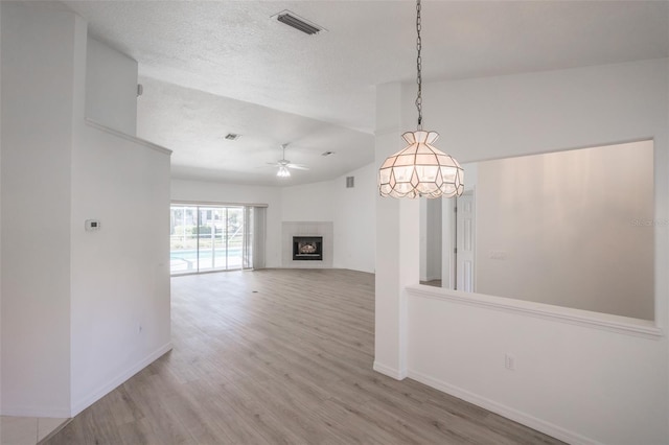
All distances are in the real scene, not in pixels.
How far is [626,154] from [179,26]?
15.8ft

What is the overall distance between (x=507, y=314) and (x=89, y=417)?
3519 millimetres

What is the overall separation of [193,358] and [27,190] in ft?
7.79

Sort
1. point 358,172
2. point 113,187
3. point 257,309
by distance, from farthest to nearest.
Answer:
point 358,172 > point 257,309 > point 113,187

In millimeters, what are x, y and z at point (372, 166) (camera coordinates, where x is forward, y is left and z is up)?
(10094, -1161, 1701)

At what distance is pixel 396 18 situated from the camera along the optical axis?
2301 mm

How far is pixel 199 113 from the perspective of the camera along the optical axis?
5371mm

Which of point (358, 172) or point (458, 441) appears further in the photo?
point (358, 172)

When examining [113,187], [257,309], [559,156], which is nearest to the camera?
[113,187]

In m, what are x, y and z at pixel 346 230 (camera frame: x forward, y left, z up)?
(11.10, -0.40, -0.26)

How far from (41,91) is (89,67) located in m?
0.60

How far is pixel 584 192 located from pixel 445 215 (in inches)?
137

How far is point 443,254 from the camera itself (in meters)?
8.25

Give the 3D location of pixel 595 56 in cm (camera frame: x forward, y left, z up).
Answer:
(238, -187, 119)

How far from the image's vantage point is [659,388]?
2152 millimetres

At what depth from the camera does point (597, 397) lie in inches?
92.5

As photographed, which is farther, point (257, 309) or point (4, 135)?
point (257, 309)

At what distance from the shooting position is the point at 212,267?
37.3 ft

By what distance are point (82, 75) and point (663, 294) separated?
15.0 feet

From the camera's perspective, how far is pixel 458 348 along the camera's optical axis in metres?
3.11

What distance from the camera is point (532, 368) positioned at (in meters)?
2.64

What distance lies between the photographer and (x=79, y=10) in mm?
2555

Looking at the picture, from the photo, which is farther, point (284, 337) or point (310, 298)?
point (310, 298)
